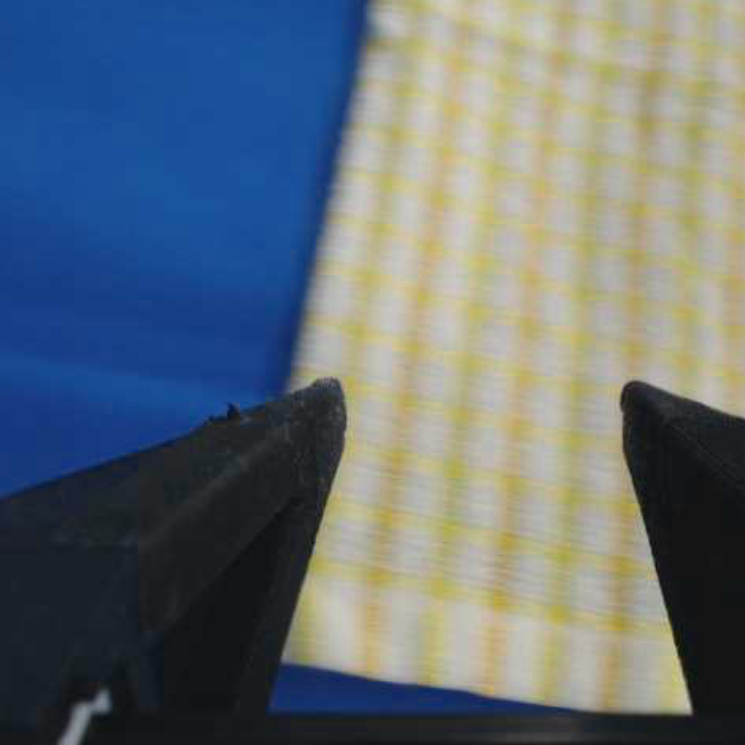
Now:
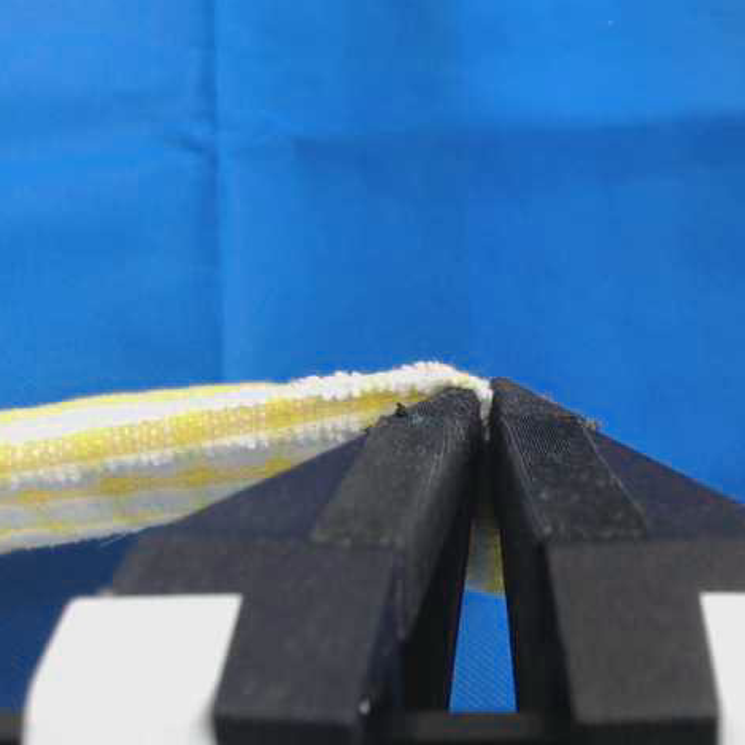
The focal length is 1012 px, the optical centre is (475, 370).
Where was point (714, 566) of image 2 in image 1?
on the gripper
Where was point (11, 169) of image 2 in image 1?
out of view
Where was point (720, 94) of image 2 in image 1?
out of view
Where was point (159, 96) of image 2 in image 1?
out of view
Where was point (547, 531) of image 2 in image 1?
on the gripper
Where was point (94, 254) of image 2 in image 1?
out of view
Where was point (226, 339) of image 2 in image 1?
out of view
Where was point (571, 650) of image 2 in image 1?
on the gripper
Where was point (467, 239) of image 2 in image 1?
out of view
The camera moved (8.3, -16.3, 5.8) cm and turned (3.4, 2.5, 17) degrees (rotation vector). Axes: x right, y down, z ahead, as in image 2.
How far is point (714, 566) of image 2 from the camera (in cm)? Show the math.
Match in image 1: it moves with the camera, so can't triangulate
Estimated depth ≈ 8.9 cm
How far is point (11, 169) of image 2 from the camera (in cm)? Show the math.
Match in image 1: out of view, so can't triangulate
Estimated depth ≈ 29.1 cm
